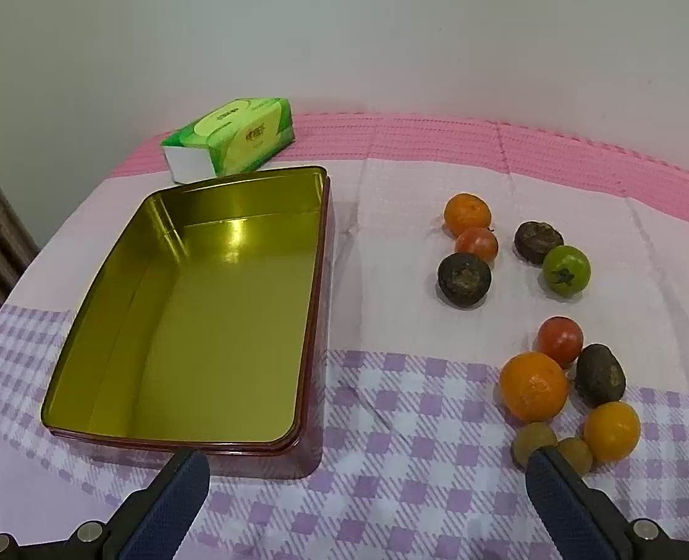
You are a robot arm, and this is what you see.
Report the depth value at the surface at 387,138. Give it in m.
0.445 m.
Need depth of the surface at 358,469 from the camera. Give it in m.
0.185 m or so.
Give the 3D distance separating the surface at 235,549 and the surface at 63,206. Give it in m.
approx 0.968 m
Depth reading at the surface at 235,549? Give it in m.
Estimated at 0.157 m.
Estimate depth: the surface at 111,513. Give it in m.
Approximately 0.172 m.
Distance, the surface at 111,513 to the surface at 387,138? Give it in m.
Around 0.460 m.
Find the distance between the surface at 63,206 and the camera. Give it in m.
About 0.773 m.
